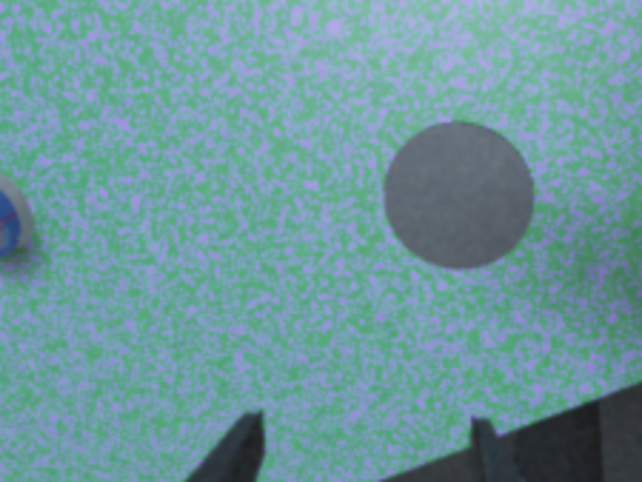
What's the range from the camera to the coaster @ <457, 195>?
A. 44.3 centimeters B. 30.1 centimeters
A.

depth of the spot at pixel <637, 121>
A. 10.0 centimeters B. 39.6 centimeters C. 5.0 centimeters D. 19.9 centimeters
B.

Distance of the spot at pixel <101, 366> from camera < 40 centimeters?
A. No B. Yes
A.

